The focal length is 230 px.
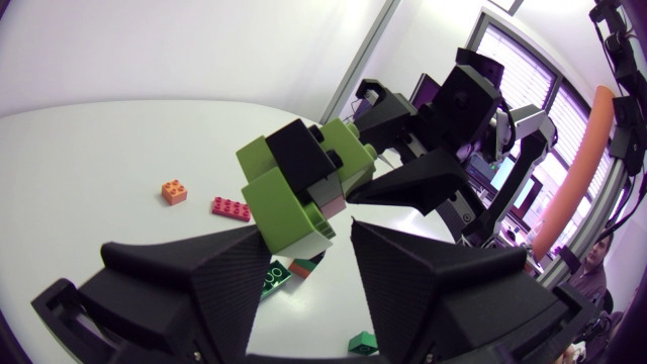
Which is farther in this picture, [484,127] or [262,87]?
[262,87]

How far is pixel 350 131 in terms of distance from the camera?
0.108m

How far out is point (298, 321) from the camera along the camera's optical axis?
0.240 metres

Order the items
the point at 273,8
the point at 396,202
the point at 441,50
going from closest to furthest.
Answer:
the point at 396,202 < the point at 273,8 < the point at 441,50

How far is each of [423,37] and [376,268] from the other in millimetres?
2347

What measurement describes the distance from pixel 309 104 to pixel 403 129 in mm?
1196

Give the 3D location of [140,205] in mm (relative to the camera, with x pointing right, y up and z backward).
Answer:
(-254, -61, -264)

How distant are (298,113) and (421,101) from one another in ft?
2.417

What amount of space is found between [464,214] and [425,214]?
3.2 centimetres

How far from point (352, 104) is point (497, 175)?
135.9 cm

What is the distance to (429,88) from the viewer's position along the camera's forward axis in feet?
3.925

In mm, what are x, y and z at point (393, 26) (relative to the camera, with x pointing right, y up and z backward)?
(707, 1201, -1658)

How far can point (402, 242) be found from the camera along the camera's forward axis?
8.0cm

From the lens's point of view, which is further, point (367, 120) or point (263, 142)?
point (367, 120)

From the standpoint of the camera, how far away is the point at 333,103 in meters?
1.103

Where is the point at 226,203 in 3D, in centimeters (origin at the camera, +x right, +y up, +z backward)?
(-14.0, -6.4, -35.3)

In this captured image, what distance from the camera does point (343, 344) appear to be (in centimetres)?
22.9

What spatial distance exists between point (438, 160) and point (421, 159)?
13mm

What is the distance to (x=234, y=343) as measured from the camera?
69mm

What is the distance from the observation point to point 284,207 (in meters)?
0.085

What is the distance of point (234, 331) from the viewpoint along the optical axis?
7.2 cm

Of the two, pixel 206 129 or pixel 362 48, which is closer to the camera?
pixel 206 129

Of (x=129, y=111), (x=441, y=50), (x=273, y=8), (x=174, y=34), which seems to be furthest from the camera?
(x=441, y=50)
